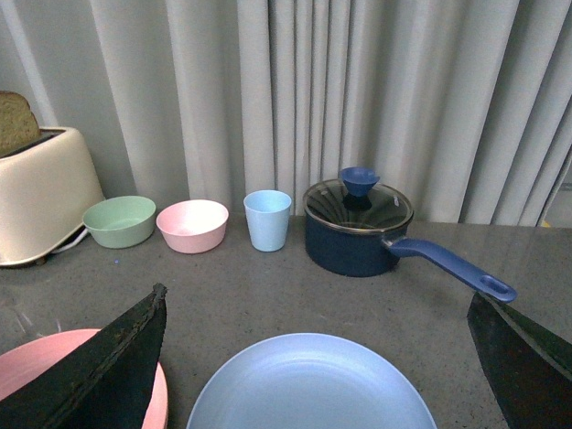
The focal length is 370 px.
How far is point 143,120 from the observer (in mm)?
634

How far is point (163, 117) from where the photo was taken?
0.656 metres

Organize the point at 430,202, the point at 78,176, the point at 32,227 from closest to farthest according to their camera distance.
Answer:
the point at 32,227, the point at 78,176, the point at 430,202

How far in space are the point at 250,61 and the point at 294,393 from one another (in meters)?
0.457

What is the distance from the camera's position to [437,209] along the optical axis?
2.244 ft

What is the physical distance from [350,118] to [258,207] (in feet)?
0.691

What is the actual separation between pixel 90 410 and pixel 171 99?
0.643 metres

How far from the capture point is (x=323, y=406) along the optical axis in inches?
14.09

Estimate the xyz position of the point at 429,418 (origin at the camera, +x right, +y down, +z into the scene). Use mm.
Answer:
(128, 182, 320)

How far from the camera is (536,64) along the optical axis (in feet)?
1.714

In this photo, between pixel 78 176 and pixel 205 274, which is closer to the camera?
pixel 205 274

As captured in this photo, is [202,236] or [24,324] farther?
[202,236]

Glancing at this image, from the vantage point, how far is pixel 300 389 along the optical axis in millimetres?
373

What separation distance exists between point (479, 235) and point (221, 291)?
463 millimetres

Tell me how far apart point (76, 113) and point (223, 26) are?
0.313 metres

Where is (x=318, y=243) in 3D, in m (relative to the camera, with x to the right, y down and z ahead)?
(0.049, 0.044, 0.546)

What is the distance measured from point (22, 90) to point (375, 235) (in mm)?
641

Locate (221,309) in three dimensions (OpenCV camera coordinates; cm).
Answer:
(-8.6, 12.6, 48.0)

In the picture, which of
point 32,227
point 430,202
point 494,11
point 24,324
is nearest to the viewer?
point 24,324

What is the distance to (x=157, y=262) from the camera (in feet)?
1.853

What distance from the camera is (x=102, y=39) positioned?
549 mm

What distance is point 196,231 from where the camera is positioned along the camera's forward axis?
0.647 m

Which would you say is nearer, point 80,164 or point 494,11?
point 494,11
